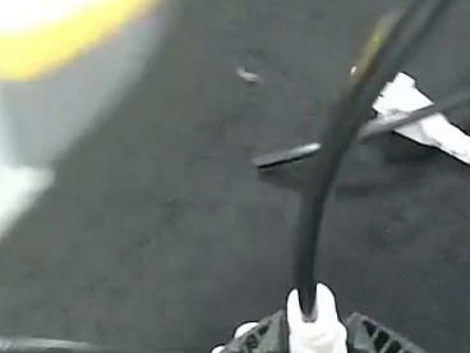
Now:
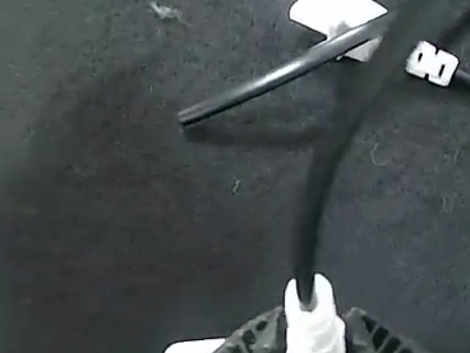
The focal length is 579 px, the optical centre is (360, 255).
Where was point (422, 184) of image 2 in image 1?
[443, 239]
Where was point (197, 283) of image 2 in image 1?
[256, 296]
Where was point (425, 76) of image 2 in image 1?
[454, 154]
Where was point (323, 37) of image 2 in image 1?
[376, 114]
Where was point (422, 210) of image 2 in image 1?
[441, 259]
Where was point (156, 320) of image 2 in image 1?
[220, 322]
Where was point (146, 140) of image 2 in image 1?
[225, 176]
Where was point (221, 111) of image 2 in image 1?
[288, 161]
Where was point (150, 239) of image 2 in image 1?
[220, 257]
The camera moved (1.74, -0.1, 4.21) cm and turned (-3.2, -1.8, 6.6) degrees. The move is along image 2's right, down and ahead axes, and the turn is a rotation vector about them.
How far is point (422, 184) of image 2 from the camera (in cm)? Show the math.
Match in image 1: (443, 239)
Lens distortion: small
Without the rotation = (443, 239) rotated by (3.2, 1.8, -6.6) degrees = (458, 196)
Parallax in x = 458 - 422 = 36 px
Pixels from centre = 458 - 360 = 98 px
Depth = (focal length × move right - pixels from centre × move ahead) / parallax = (579 × 1.74 - 98 × 4.21) / 36 = (1007.46 - 412.58) / 36 = 594.88 / 36 = 16.5 cm
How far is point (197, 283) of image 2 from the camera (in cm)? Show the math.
Match in image 1: (256, 296)
Lens distortion: small
Without the rotation = (256, 296) rotated by (3.2, 1.8, -6.6) degrees = (278, 274)
Parallax in x = 278 - 197 = 81 px
Pixels from centre = 278 - 360 = -82 px
Depth = (focal length × move right - pixels from centre × move ahead) / parallax = (579 × 1.74 - (-82) × 4.21) / 81 = (1007.46 - (-345.22)) / 81 = 1352.68 / 81 = 16.7 cm
